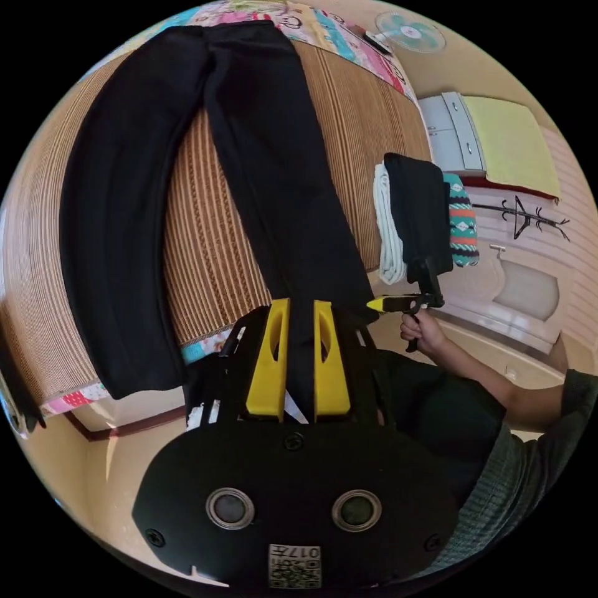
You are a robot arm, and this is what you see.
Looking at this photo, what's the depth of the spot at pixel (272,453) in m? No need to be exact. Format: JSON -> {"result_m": 0.04}
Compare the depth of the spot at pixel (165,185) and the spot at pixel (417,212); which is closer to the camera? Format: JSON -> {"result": "spot at pixel (165,185)"}
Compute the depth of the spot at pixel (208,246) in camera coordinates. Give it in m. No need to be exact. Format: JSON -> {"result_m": 0.24}
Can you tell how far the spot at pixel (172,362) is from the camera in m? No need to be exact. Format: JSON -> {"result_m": 0.25}
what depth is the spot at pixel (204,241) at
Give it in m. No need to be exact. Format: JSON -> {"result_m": 0.24}
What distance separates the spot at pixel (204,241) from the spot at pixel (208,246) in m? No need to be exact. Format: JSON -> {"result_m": 0.01}
